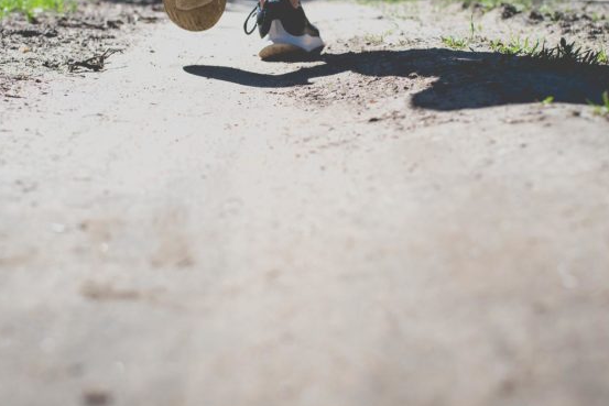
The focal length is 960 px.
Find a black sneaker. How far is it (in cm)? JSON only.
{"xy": [284, 30], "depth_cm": 155.4}
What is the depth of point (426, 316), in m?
0.768
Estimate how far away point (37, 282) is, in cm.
81.2
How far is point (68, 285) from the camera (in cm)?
81.0
